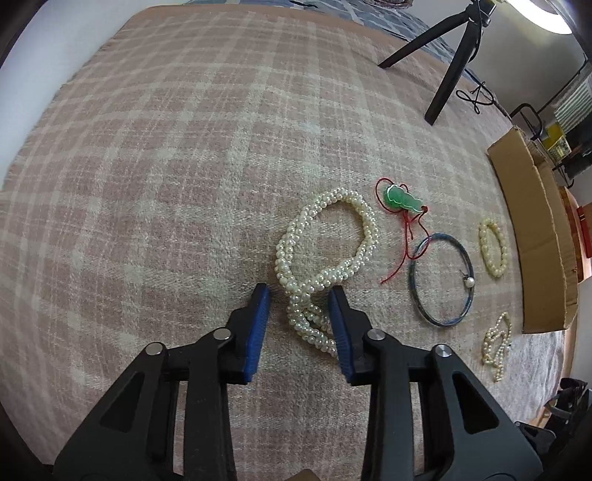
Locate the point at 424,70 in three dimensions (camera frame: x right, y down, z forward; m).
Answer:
(0.224, -0.288, 0.275)

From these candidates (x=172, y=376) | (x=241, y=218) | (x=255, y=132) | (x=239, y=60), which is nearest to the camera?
(x=172, y=376)

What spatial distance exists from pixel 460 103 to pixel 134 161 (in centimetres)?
44.7

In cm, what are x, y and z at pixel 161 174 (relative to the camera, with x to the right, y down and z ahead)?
(-8.5, -3.8, 12.2)

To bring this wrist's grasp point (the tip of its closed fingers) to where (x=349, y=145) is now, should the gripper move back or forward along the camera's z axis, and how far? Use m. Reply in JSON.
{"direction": "forward", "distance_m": 0.030}

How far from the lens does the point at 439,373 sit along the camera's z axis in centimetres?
5.3

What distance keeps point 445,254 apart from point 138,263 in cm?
20.6

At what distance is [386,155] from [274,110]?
9.5 cm

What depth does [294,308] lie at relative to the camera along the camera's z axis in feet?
0.374

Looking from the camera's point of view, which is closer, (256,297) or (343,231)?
(256,297)

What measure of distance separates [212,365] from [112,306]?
0.083 meters

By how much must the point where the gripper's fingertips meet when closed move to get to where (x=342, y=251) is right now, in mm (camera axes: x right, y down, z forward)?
(27, -25, 2)

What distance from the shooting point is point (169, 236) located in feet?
0.371

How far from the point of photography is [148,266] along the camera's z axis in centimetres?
10.5

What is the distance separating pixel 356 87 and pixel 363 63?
7.7cm

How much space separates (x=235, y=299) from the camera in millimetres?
112

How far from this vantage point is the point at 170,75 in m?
0.153

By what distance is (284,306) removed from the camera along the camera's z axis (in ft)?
0.381

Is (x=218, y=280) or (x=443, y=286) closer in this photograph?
(x=218, y=280)

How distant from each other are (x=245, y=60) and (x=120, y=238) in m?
0.198

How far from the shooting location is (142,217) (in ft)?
0.367

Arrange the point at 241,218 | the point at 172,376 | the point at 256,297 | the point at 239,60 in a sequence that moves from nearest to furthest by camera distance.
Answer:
1. the point at 172,376
2. the point at 256,297
3. the point at 241,218
4. the point at 239,60

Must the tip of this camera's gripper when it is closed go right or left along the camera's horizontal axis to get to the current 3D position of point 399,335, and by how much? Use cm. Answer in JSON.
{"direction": "right", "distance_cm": 6.4}

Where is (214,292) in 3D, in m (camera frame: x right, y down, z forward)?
(-0.043, 0.030, 0.110)

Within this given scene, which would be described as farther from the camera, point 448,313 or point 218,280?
point 448,313

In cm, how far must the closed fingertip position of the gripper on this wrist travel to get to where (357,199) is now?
6.9

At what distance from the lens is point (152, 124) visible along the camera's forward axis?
0.433ft
